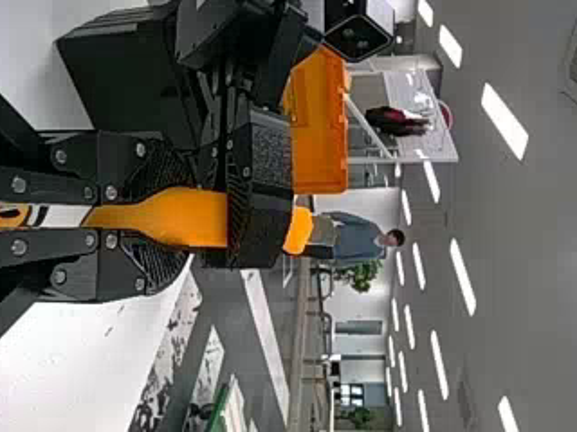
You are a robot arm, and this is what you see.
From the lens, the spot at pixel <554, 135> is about 10.1 feet away.
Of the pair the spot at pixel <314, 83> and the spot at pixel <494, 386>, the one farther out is the spot at pixel <494, 386>.
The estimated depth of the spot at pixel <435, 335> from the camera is 24.4 feet.
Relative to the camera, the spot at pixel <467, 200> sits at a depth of 17.7 feet.
